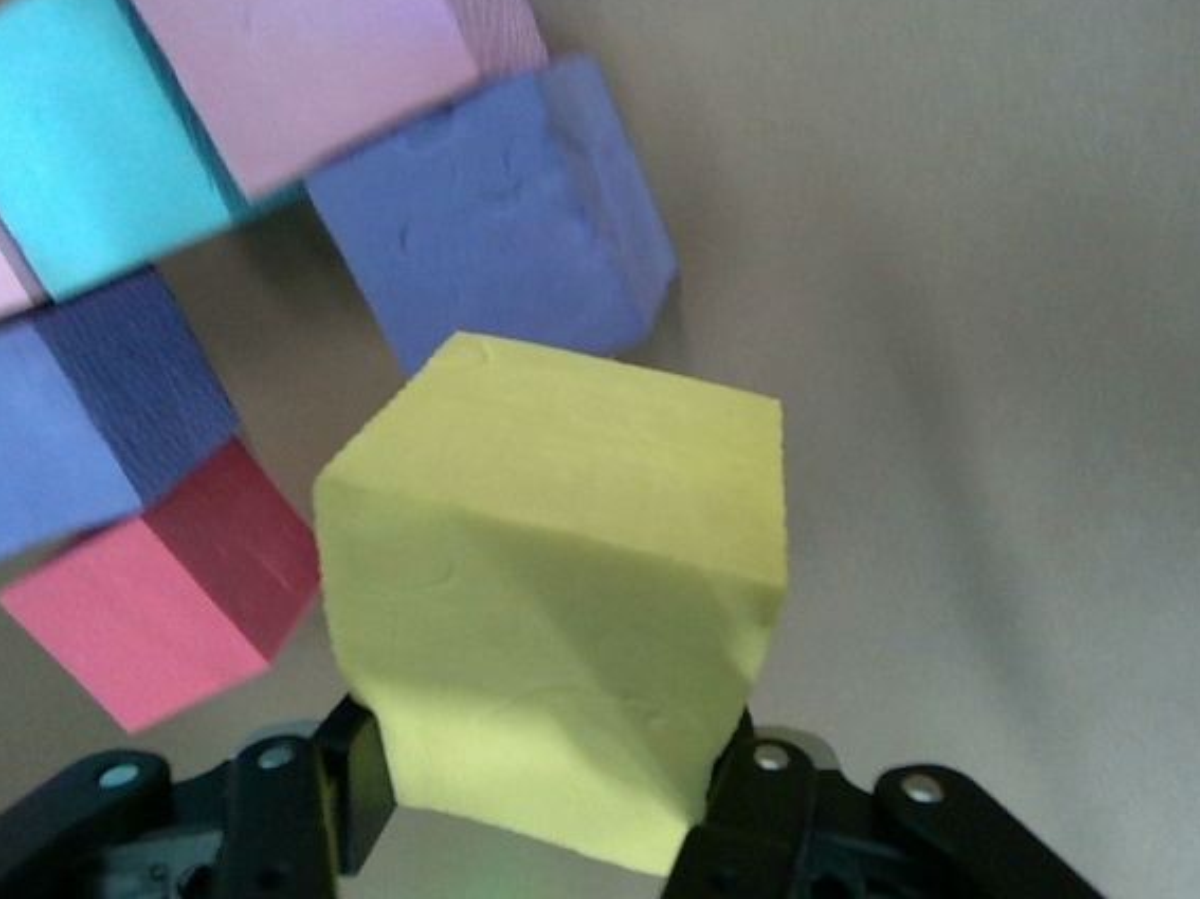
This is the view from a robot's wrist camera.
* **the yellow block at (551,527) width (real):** 0.061m.
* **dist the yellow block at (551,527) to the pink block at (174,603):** 0.186m.
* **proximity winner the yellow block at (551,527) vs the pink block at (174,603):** The yellow block.
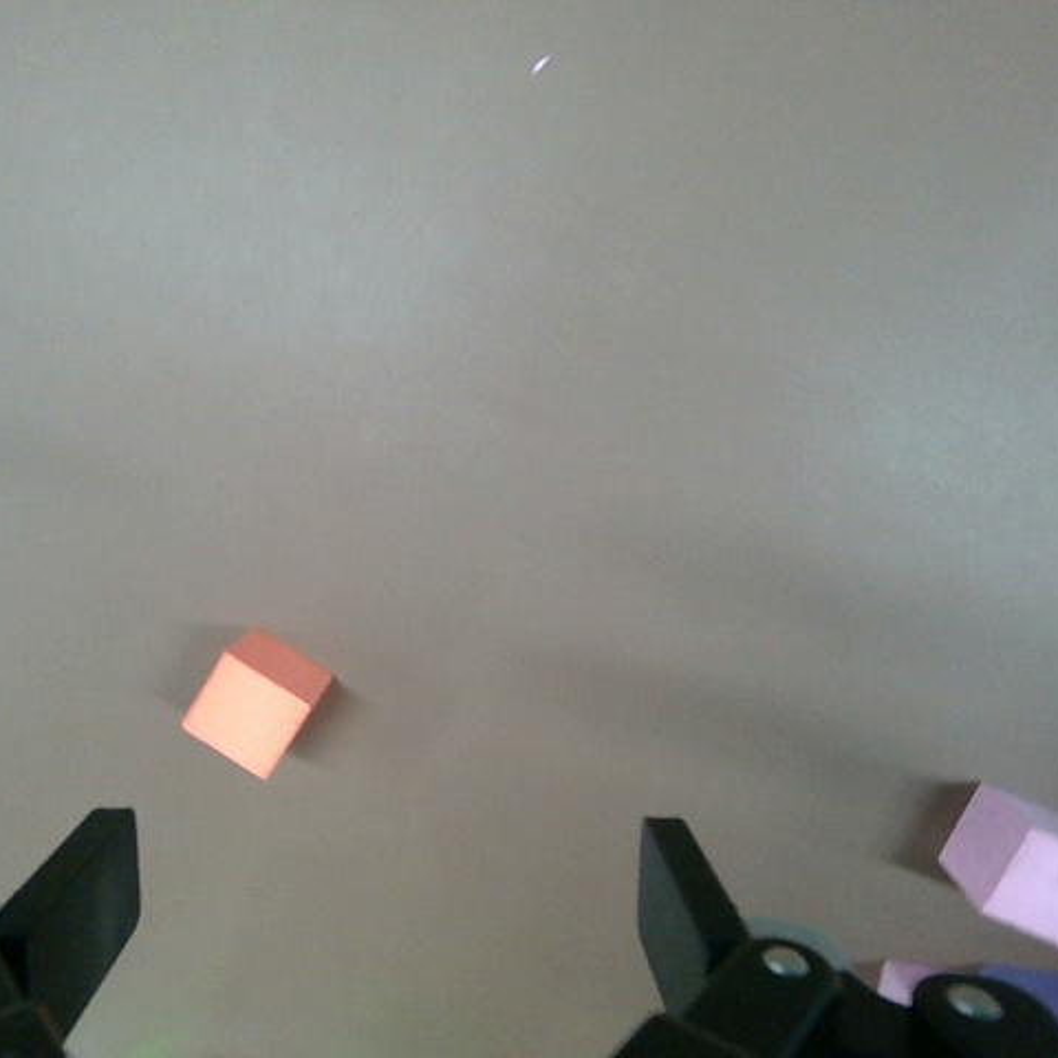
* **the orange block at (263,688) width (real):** 0.063m.
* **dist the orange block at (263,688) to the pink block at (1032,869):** 0.463m.
